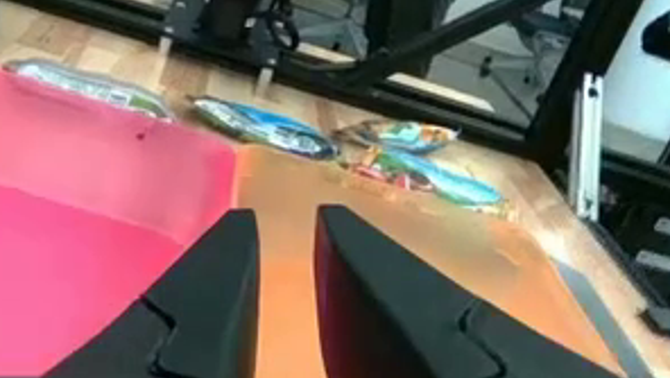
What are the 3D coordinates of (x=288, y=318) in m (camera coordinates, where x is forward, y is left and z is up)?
(0.432, 0.028, -0.074)

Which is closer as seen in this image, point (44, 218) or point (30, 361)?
point (30, 361)

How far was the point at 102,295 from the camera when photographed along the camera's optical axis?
0.383 meters

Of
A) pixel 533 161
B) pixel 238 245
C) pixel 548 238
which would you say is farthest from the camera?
pixel 533 161

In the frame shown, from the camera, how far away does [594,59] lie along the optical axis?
2.815 ft

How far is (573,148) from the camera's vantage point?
2.789ft

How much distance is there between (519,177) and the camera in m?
0.846

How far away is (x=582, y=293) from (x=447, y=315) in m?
0.580

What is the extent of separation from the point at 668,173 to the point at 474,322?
37.88 inches

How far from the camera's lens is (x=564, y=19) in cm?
93.2

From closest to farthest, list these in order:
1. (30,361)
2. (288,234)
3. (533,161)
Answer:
(30,361), (288,234), (533,161)

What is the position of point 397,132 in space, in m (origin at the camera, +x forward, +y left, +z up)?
(0.766, -0.061, 0.059)

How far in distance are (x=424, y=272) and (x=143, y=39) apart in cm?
75.9

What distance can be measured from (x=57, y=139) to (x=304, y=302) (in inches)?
7.07

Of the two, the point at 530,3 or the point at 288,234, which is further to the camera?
the point at 530,3

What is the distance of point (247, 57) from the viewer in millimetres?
772

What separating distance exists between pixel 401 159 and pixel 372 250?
591 mm

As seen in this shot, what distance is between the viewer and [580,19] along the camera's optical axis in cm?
85.9

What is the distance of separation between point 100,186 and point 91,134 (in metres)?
0.035

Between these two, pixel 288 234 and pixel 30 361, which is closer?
pixel 30 361

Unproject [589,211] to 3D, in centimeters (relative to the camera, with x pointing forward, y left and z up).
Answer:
(81.3, -26.0, -2.1)

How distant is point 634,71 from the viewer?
3.784 meters

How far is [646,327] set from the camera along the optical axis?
0.612 m
